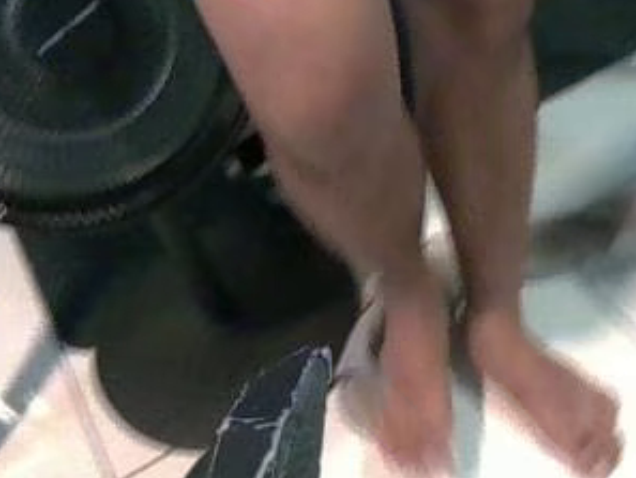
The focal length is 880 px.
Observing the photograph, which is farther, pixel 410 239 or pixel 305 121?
pixel 410 239

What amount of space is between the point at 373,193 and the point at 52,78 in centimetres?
26.8

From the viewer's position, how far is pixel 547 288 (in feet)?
3.120

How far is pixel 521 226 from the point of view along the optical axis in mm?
762

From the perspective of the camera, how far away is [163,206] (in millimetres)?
744

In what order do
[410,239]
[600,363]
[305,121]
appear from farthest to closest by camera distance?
1. [600,363]
2. [410,239]
3. [305,121]

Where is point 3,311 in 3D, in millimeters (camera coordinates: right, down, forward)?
(-375, 88, 1107)

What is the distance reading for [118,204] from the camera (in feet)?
2.384

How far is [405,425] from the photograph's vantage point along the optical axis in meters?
0.787

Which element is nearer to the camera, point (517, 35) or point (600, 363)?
point (517, 35)

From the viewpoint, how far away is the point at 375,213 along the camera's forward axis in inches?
24.56

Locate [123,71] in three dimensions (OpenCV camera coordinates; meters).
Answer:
(-0.150, -0.131, 0.706)

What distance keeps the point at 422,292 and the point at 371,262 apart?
0.083 meters

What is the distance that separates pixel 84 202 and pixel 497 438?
447 mm

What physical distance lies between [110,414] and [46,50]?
1.448ft

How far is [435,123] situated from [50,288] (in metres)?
0.600

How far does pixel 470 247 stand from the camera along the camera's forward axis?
0.775 m

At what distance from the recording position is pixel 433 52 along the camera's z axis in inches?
26.21

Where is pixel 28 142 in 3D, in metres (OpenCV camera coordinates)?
(-0.216, -0.073, 0.693)

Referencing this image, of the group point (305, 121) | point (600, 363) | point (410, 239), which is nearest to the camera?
point (305, 121)

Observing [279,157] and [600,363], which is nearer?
[279,157]

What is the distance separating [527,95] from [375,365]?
0.336 m

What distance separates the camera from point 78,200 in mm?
715
